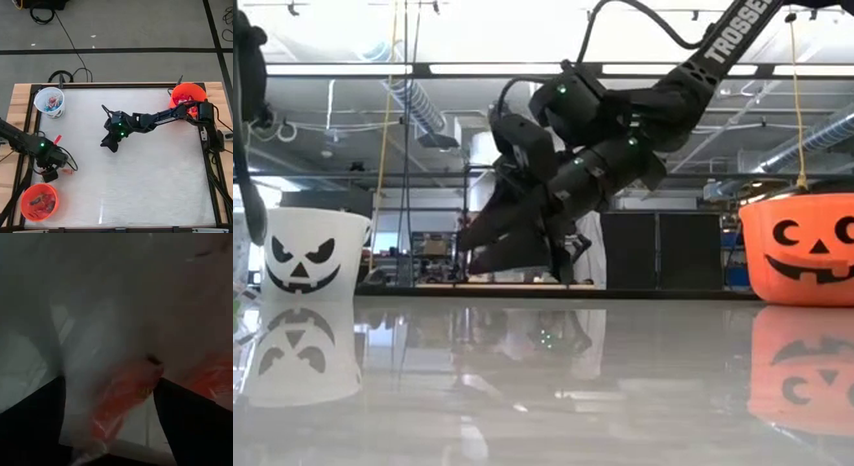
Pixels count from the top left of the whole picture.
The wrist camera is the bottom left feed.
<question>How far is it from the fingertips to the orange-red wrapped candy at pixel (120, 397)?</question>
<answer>8 mm</answer>
